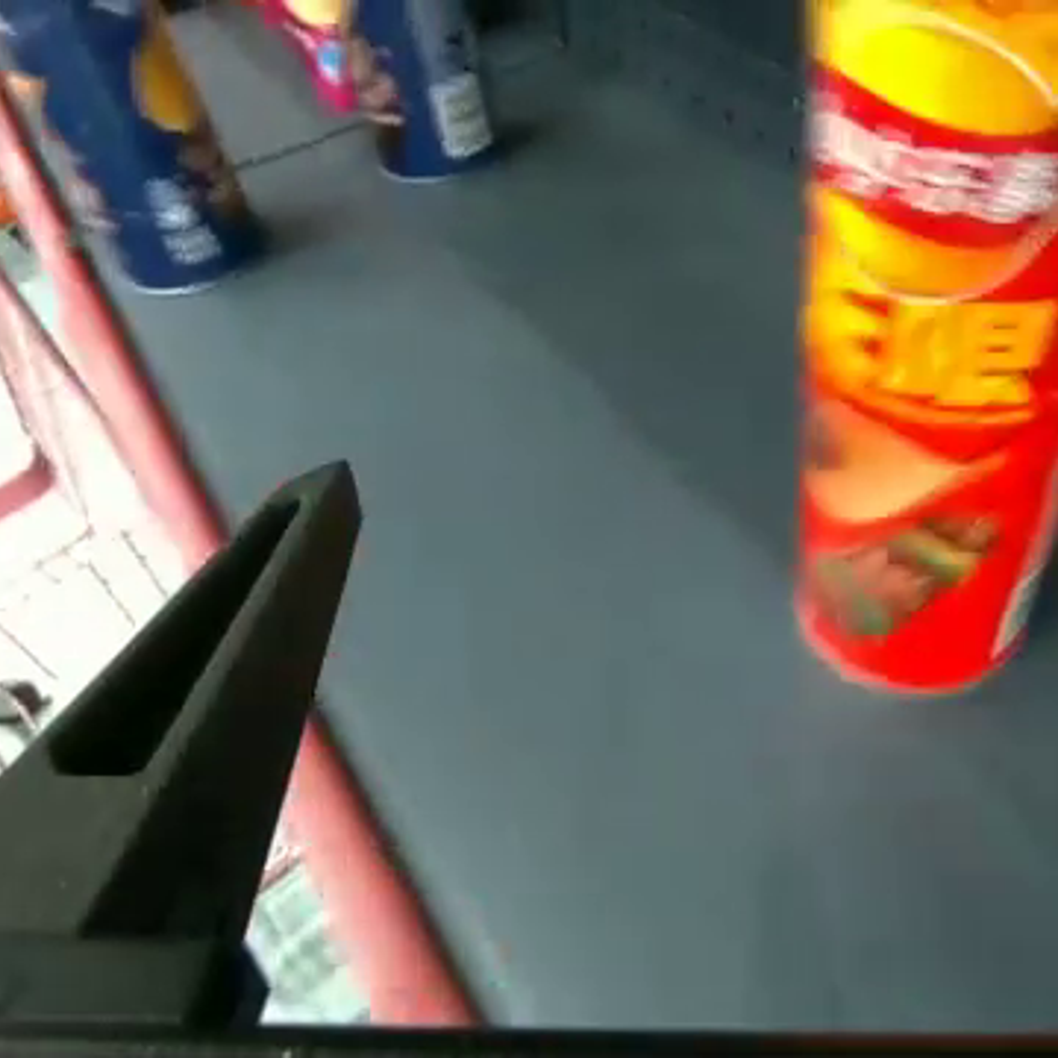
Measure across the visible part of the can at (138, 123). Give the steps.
Real size ≈ 5.8 cm
Edges: (64, 158), (197, 97)
Size in the image = √((197 − 64)² + (158 − 97)²) = 146 px
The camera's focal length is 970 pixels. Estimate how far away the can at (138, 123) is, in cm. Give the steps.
Depth = focal length × real size ÷ size in the image = 970 × 5.8 ÷ 146 = 38.5 cm
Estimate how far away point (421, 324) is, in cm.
40.7
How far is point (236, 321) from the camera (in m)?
0.42
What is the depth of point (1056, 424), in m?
0.20
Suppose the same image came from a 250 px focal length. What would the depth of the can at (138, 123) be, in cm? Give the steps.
Depth = focal length × real size ÷ size in the image = 250 × 5.8 ÷ 146 = 9.9 cm
